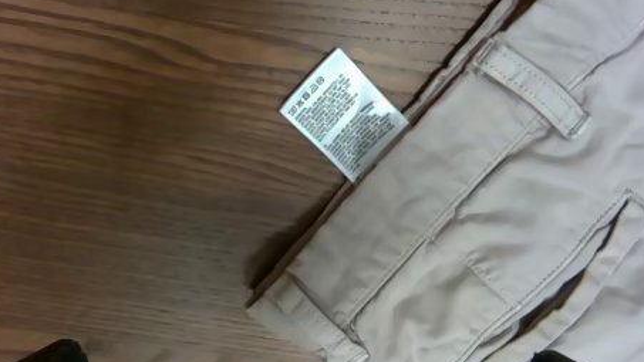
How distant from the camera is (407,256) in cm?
22.8

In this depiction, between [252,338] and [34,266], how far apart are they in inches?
4.46

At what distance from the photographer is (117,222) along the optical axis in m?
0.214

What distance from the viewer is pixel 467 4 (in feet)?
0.640

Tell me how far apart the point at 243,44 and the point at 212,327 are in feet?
0.462

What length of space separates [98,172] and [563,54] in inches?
8.31

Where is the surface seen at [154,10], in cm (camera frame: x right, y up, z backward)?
(-6.8, 6.9, -18.8)

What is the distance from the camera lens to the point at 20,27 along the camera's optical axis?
187 millimetres

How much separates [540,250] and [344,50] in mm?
139

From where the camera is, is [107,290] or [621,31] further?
[107,290]

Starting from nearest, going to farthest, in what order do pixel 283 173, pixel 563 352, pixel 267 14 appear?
pixel 267 14 < pixel 283 173 < pixel 563 352

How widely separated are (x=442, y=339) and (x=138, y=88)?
19.5 cm

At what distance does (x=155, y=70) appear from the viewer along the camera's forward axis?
0.195 meters

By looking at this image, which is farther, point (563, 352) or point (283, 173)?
point (563, 352)

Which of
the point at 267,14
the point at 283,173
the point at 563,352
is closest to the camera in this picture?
the point at 267,14

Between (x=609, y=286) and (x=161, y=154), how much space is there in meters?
0.233

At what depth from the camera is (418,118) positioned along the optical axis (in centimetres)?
20.8

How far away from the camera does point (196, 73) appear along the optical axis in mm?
196

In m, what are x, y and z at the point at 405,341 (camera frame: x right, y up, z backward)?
(0.045, -0.086, -0.243)

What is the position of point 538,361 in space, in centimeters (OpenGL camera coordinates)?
(4.4, -3.7, -9.3)

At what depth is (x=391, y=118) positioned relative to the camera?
0.679 ft

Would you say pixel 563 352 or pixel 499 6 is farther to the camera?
pixel 563 352

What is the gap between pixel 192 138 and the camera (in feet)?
0.671
